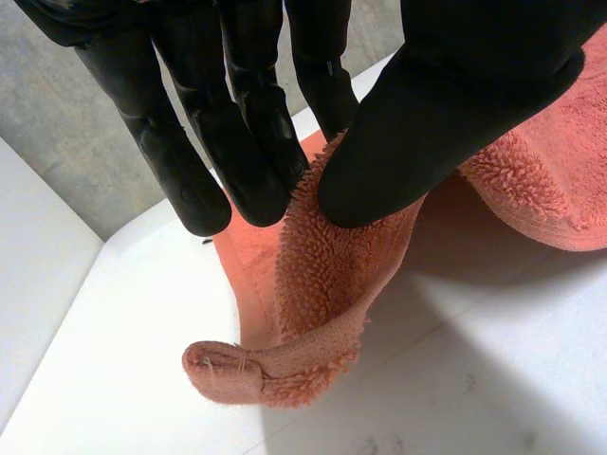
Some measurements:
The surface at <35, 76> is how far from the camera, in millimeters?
Approximately 534mm.
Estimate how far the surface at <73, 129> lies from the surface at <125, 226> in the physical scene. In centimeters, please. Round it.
They're about 17cm apart.
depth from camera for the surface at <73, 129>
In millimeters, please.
571mm, roughly.
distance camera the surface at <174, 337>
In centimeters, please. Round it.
Estimated at 27cm.
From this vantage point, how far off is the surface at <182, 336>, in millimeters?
It's 263mm away.
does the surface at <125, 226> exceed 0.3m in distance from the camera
Yes.
